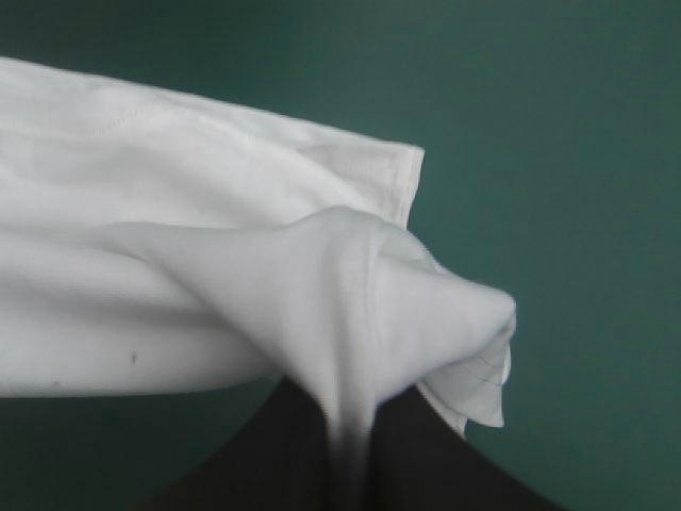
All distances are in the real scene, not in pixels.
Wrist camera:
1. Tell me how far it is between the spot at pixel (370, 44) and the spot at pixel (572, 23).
About 98 millimeters.
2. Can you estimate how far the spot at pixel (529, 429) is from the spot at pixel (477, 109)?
About 157 millimeters.
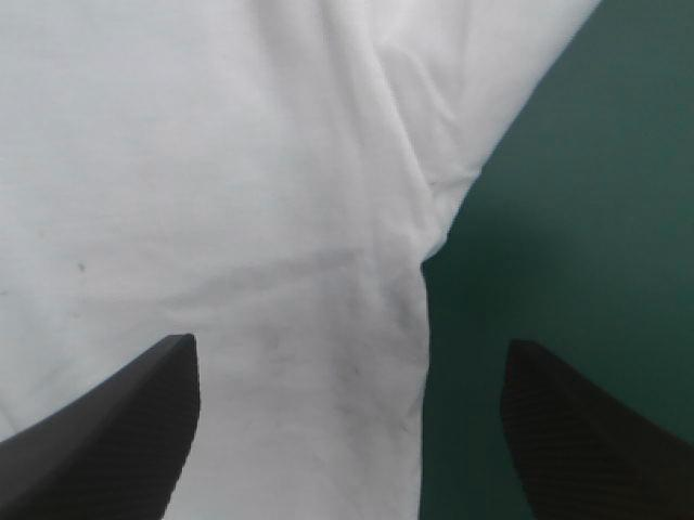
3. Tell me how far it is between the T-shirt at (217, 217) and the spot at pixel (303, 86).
About 45 millimeters.
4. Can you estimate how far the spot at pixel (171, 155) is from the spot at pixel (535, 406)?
About 117 millimeters.
